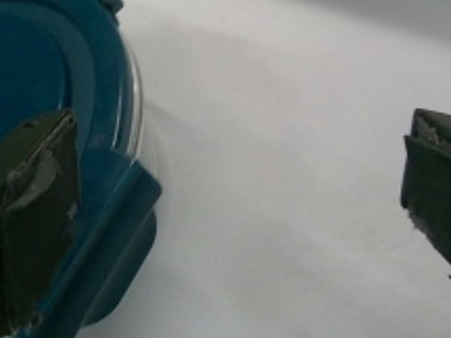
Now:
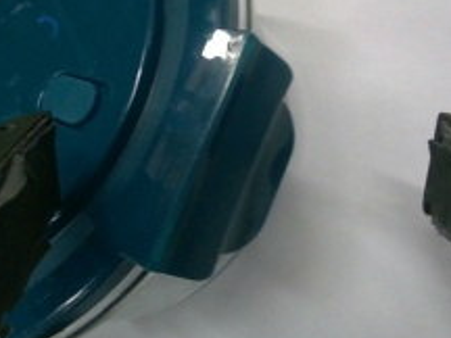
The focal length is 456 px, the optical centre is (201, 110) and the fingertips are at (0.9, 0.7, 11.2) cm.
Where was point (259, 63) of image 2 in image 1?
[137, 184]
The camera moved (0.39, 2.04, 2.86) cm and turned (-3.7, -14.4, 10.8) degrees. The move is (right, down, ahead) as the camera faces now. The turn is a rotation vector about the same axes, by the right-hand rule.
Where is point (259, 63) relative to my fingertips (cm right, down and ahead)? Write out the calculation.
In image 1: (137, 184)
Lens distortion: small
With the camera's turn undone = (137, 184) rotated by (3.7, 14.4, -10.8) degrees = (264, 154)
Parallax in y = 154 - 63 = 91 px
Pixels from centre = 154 - 110 = 44 px
Depth = (focal length * move down - pixels from centre * move ahead) / parallax = (456 * 2.04 - 44 * 2.86) / 91 = (930.24 - 125.84) / 91 = 804.4 / 91 = 8.8 cm
Right of the camera = (x - centre x) * depth / focal length = (259 - 201) * 8.8 / 456 = 1.1 cm
Down from the camera = (y - centre y) * depth / focal length = (63 - 110) * 8.8 / 456 = -0.9 cm
Offset = (right, down, depth) - fingertips = (1.1, -0.9, 8.8) - (0.9, 0.7, 11.2) = (0.2, -1.6, -2.4) cm
If I closed now, would that point be between the fingertips? no
